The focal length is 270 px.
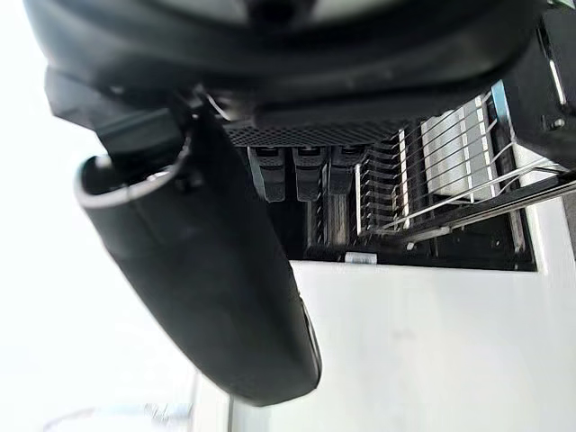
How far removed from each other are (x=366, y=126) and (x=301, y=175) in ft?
0.273

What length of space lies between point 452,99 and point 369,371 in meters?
0.451

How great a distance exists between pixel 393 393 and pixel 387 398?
0.013m

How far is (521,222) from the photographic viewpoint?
58.0 cm

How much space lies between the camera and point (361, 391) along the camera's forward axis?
1.317 ft

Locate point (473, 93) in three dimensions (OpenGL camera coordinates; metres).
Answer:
(0.034, 0.024, -0.051)

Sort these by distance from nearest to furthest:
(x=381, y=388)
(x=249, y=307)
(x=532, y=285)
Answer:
1. (x=249, y=307)
2. (x=381, y=388)
3. (x=532, y=285)

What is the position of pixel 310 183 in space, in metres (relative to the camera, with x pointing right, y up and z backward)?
(0.011, 0.022, -0.163)

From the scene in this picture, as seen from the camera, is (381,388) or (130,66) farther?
(381,388)

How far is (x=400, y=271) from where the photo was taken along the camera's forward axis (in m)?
0.480

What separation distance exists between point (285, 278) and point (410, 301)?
0.467 m

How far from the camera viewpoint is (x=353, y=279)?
17.80 inches

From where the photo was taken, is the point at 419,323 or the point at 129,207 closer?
the point at 129,207

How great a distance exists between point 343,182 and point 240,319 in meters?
0.123

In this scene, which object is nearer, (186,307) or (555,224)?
(186,307)

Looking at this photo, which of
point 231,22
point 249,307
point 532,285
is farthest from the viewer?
point 532,285

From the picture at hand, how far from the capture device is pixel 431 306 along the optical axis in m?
0.472

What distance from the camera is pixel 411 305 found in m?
0.463

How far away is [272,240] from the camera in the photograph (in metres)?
0.062

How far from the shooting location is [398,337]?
0.440 metres

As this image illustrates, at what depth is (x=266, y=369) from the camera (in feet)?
0.228

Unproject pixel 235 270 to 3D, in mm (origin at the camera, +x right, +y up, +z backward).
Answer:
(-11, -10, -53)

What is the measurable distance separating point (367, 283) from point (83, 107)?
0.461 m
